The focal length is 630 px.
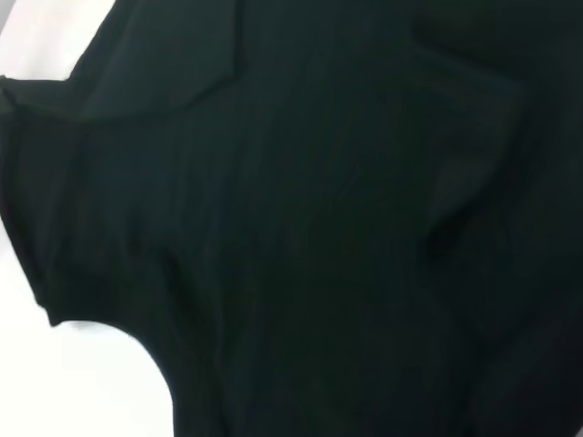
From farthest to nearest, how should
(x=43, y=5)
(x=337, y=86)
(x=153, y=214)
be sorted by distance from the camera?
(x=43, y=5), (x=153, y=214), (x=337, y=86)

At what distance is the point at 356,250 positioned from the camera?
26.7cm

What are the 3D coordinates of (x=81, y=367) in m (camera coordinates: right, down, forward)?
(-0.126, 0.090, 0.383)

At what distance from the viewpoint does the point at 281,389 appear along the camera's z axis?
271 millimetres

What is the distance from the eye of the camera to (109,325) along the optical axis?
0.377 m

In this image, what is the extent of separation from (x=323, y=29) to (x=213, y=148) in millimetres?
90

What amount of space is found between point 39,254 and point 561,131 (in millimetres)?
369

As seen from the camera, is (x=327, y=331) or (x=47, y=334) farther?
(x=47, y=334)

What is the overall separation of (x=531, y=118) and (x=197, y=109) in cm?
21.4

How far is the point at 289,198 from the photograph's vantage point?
12.02 inches

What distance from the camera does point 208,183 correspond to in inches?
13.94

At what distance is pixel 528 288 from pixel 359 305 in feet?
0.226

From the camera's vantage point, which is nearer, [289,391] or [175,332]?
[289,391]

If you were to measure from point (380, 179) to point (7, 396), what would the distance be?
1.016 ft

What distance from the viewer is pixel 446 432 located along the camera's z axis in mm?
220

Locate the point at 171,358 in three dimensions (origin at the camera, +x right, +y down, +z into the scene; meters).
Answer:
(-0.062, 0.072, 0.325)

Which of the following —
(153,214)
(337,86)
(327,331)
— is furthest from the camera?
(153,214)

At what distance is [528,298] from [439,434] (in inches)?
2.23

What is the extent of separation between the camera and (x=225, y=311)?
0.311 meters

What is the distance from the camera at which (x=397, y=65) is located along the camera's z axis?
285 millimetres

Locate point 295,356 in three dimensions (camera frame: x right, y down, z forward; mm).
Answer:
(2, 59, 271)

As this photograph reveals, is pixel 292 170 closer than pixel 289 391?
No

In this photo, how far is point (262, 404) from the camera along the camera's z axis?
275mm
